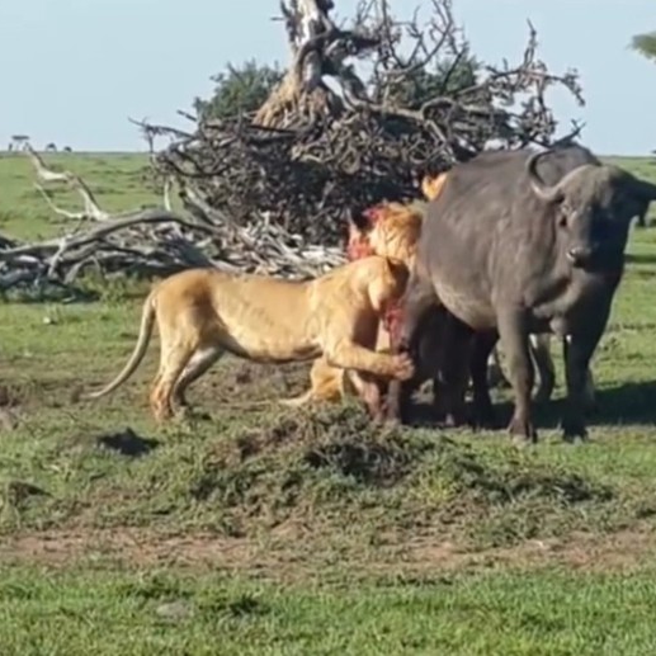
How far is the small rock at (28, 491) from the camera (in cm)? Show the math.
Edges: (6, 501), (42, 489)
Real size: about 15.9 cm
Size in pixels = sqrt((42 - 6)^2 + (501 - 489)^2) = 38 px
Focal length: about 2280 px
Distance from the camera = focal length * real size / size in pixels = 2280 * 15.9 / 38 = 954.0 cm
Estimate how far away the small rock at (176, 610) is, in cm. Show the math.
Edges: (155, 612), (192, 608)
Real size: about 12.1 cm
Size in pixels = sqrt((192 - 155)^2 + (612 - 608)^2) = 37 px
Distance from the camera = focal length * real size / size in pixels = 2280 * 12.1 / 37 = 745.6 cm
